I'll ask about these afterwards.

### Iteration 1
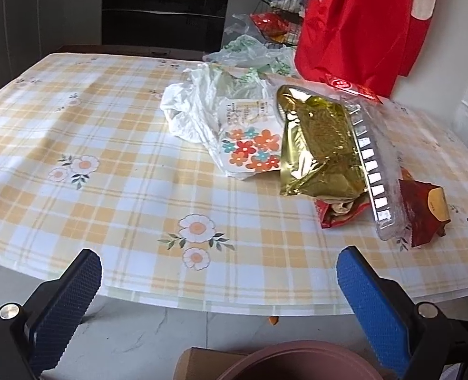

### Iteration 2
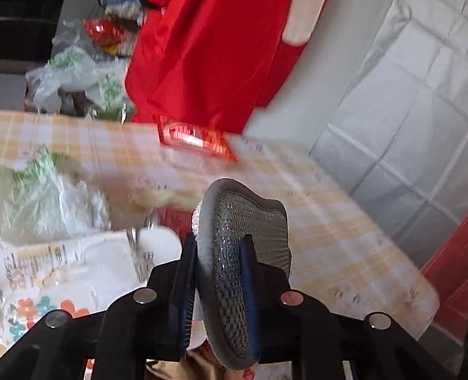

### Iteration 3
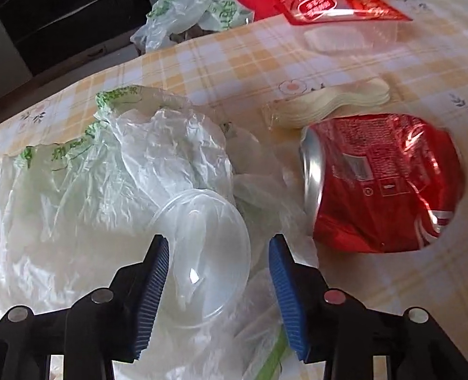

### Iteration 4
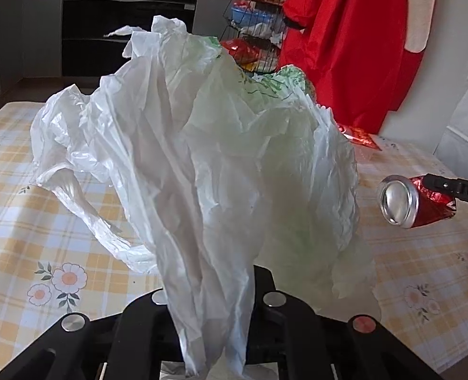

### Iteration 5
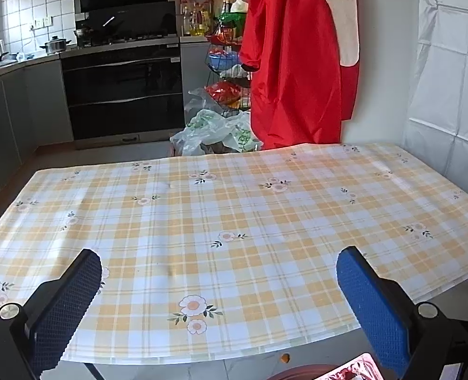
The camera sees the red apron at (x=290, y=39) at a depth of 28.1 in.
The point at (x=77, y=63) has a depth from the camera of 69.9 in.
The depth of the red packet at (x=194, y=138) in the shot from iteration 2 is 21.1 in.
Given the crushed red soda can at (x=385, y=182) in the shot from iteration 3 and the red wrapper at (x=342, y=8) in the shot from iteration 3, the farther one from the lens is the red wrapper.
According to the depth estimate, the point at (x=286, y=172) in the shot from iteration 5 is 29.8 in from the camera.
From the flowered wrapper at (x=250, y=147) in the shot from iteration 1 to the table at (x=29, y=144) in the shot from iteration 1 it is 12.6 in.
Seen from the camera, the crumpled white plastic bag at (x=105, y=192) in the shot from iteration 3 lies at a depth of 5.9 in.
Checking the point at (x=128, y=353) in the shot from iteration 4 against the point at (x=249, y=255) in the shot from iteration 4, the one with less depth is the point at (x=128, y=353) in the shot from iteration 4.
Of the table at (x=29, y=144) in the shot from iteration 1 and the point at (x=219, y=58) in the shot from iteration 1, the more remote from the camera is the point at (x=219, y=58) in the shot from iteration 1.
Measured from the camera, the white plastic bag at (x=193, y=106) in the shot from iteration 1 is 15.0 in away.
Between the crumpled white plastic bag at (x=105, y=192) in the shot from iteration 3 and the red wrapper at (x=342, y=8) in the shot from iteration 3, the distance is 12.9 in.
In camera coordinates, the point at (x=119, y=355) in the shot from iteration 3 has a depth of 2.7 in.
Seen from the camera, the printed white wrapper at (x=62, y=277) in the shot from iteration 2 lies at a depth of 7.7 in.
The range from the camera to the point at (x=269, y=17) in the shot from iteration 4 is 48.6 in.
